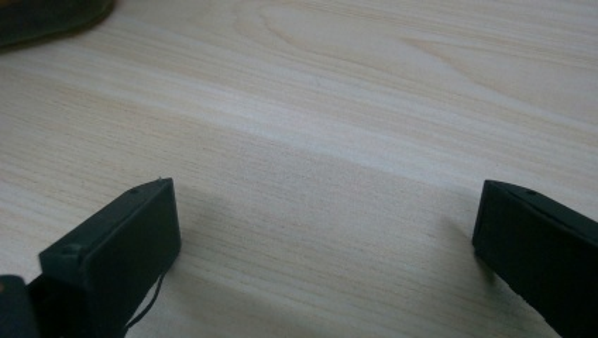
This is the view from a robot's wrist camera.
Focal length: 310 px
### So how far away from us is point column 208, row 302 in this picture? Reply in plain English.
9.1 cm or so.

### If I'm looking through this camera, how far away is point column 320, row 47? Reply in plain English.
Roughly 13.9 cm.

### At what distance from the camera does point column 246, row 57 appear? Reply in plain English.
13.6 cm.

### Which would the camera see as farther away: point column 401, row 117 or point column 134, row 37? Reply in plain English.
My answer is point column 134, row 37.

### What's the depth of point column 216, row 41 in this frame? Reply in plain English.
Estimated at 14.1 cm.

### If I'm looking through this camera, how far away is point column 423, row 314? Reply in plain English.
It's 8.9 cm away.

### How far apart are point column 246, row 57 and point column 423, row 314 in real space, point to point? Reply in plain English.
Around 12.0 cm.

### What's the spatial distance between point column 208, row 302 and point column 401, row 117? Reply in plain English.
The distance is about 9.5 cm.

